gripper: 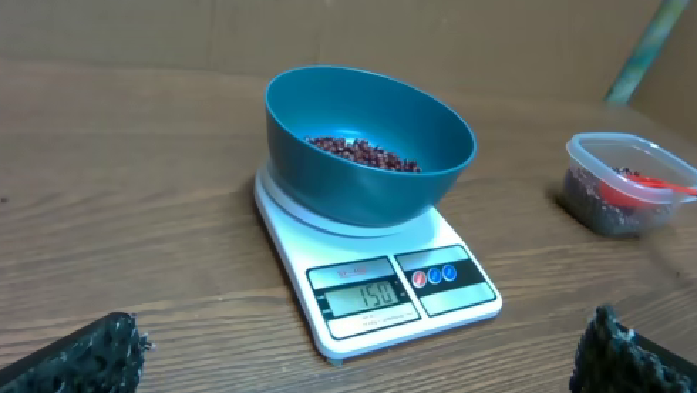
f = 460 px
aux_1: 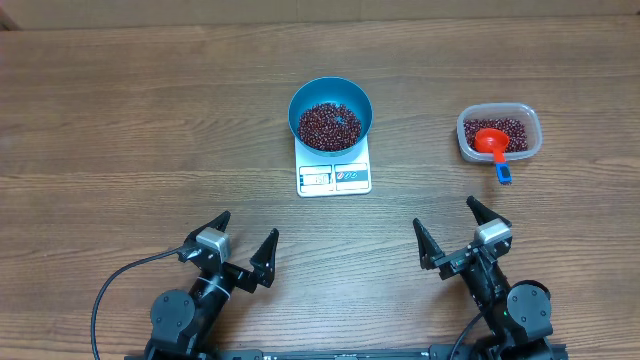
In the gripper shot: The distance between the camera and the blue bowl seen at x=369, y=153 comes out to 42.7 cm.
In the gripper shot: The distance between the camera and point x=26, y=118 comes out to 42.0 cm.
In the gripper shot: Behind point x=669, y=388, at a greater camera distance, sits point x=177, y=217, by 29.5 cm.
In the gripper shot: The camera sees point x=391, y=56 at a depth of 69.5 cm.
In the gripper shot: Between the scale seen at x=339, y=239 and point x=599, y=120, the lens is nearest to the scale seen at x=339, y=239.
